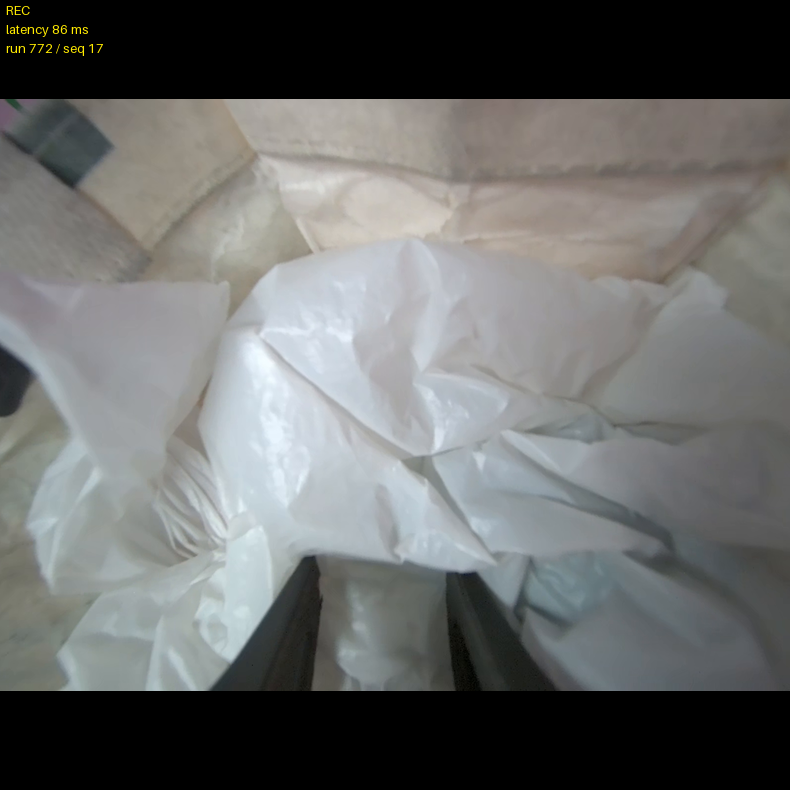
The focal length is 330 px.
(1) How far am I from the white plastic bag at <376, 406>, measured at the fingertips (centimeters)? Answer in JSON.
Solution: {"value_cm": 5.0}
